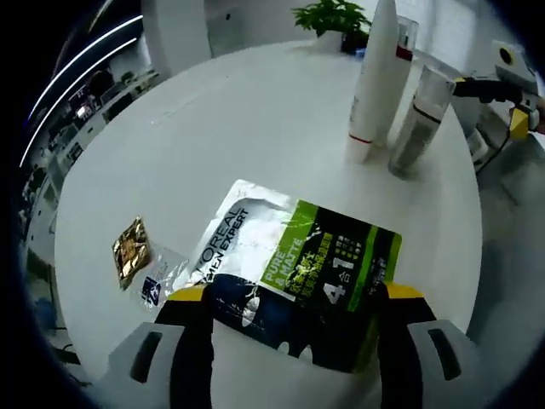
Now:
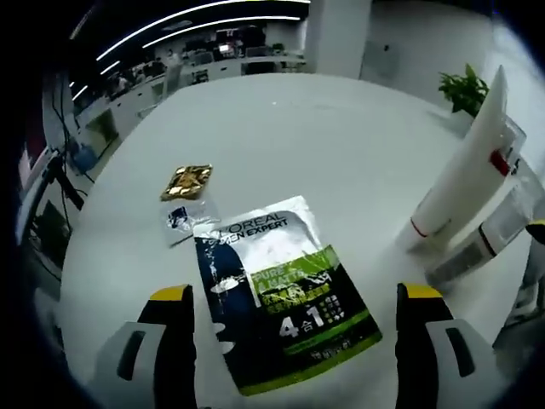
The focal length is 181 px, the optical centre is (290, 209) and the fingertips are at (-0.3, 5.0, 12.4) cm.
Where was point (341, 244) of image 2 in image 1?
[304, 191]
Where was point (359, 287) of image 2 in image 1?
[349, 213]
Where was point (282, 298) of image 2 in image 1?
[305, 274]
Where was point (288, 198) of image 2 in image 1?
[228, 190]
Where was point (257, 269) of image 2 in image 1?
[261, 271]
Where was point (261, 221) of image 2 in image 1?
[223, 228]
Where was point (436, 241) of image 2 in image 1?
[378, 142]
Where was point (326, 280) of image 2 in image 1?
[322, 230]
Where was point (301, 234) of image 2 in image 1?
[268, 211]
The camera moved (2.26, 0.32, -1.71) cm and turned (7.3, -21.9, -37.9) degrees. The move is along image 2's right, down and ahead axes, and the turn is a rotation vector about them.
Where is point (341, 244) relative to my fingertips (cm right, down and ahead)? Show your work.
Same point in image 1: (304, 191)
Lens distortion: small
With the camera's turn undone = (304, 191) rotated by (-7.3, 21.9, 37.9) degrees = (376, 250)
Disparity in x = 376 − 341 = 35 px
Pixels from centre = 376 − 290 = 86 px
Depth = (focal length × move right − pixels from centre × move ahead) ÷ disparity = (181 × 2.26 − 86 × (-1.71)) ÷ 35 = (409.06 − (-147.06)) ÷ 35 = 556.12 ÷ 35 = 15.9 cm
Right of the camera ≈ 4.7 cm
Down from the camera ≈ 3.1 cm
From the fingertips = (right, down, depth) − fingertips = (4.7, 3.1, 15.9) − (-0.3, 5.0, 12.4) = (5.0, -1.9, 3.5) cm
Would closing now pinch that exact spot? no
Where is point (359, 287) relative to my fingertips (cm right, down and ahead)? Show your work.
Same point in image 1: (349, 213)
Lens distortion: too large to triangulate
Depth by eye ≈ 13.5 cm
Right of the camera ≈ 5.8 cm
Down from the camera ≈ 6.6 cm
From the fingertips = (right, down, depth) − fingertips = (5.8, 6.6, 13.5) − (-0.3, 5.0, 12.4) = (6.1, 1.6, 1.1) cm
Would closing now pinch that exact spot? no
